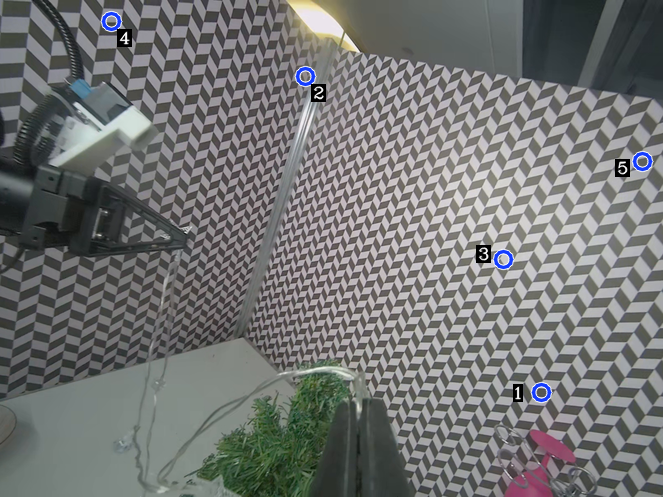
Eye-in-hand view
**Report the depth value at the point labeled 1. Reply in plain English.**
Roughly 51.6 cm.

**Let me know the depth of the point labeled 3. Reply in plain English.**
56.8 cm.

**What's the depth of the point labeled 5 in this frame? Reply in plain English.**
It's 46.8 cm away.

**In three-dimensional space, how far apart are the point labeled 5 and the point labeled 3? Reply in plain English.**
approx 26.2 cm

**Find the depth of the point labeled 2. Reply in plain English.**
The point labeled 2 sits about 82.2 cm away.

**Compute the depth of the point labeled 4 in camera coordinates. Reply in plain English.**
I'd say 49.2 cm.

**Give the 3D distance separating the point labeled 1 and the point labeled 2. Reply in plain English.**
About 91.9 cm, straight-line.

